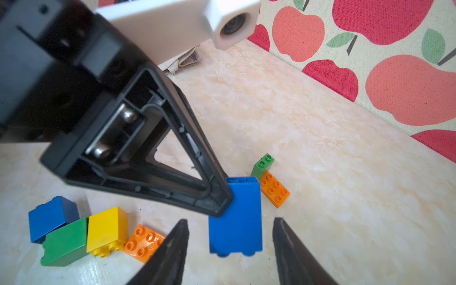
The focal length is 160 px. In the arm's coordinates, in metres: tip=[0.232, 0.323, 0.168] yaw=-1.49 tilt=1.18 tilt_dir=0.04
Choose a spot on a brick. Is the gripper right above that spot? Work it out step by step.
Brick: at (235, 217)
Where the gripper would land: (230, 228)
Gap right in the image ≈ 0.001 m
Gap up in the image ≈ 0.002 m
Image right, in the arm's axes = (cos(yaw), sin(yaw)) = (cos(-1.49), sin(-1.49)) = (0.081, -0.997)
Image up, in the arm's axes = (-sin(yaw), cos(yaw)) = (0.997, 0.081)
Move = gap right × image right + gap up × image up = 0.001 × (0.081, -0.997) + 0.002 × (0.997, 0.081) = (0.002, -0.001) m
Goal = tip + move = (0.232, 0.323) + (0.002, -0.001) = (0.234, 0.322) m
Distance to move = √(0.002² + (-0.001)²) = 0.002 m
Lined up (within 0.02 m)? 0.002 < 0.02, so yes
